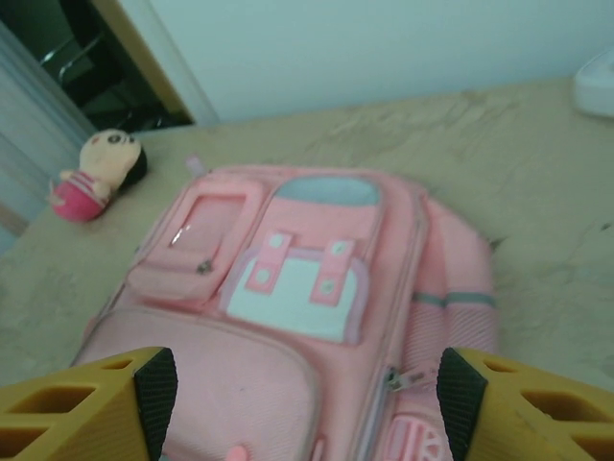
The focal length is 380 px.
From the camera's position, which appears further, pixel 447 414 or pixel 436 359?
pixel 436 359

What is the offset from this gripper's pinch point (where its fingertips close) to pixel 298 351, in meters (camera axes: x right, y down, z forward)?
(-0.005, 0.053, 0.173)

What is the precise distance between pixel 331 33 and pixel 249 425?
21.82 inches

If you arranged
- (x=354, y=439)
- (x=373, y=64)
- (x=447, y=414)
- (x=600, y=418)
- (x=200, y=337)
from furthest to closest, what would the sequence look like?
1. (x=373, y=64)
2. (x=200, y=337)
3. (x=354, y=439)
4. (x=447, y=414)
5. (x=600, y=418)

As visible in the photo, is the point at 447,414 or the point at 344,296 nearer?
the point at 447,414

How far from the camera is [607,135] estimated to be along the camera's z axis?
1.309 ft

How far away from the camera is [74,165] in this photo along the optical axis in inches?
32.85

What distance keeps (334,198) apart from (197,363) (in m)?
0.187

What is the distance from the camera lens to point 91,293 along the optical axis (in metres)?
0.526

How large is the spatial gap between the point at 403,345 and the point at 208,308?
0.160m

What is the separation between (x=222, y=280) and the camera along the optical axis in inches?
13.05

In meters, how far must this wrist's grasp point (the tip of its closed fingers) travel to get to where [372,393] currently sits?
0.177

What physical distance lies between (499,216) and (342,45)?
1.232 ft

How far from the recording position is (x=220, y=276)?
1.096ft

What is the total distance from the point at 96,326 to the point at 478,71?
0.595m

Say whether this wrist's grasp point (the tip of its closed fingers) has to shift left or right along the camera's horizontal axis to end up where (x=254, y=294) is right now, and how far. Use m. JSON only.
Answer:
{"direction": "left", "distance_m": 0.041}

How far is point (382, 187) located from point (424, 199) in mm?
42

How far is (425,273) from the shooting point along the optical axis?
12.13 inches

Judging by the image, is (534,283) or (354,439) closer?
(354,439)

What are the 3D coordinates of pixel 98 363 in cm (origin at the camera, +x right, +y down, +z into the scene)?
(-4.4, 2.9, 8.1)

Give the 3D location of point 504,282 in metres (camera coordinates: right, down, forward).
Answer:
(0.179, 0.049, 0.336)

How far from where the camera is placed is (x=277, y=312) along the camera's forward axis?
29.1cm

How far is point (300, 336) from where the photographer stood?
10.87 inches

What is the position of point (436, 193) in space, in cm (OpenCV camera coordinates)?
(14.9, -3.9, 43.0)

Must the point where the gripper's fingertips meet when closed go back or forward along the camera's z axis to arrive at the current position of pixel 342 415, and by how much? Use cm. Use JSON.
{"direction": "forward", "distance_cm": 14.8}

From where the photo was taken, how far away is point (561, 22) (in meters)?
0.481

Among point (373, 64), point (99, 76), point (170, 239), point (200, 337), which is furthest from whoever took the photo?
point (99, 76)
